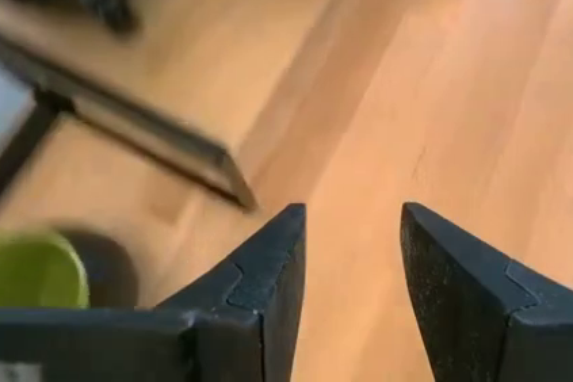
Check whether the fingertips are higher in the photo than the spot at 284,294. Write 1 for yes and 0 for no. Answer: 1
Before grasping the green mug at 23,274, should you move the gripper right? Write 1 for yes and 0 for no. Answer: 0
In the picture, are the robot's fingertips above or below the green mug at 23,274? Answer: above
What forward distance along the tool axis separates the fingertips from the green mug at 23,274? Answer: 15.8cm
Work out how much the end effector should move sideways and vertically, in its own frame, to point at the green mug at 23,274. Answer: left: 21.3cm, down: 13.6cm
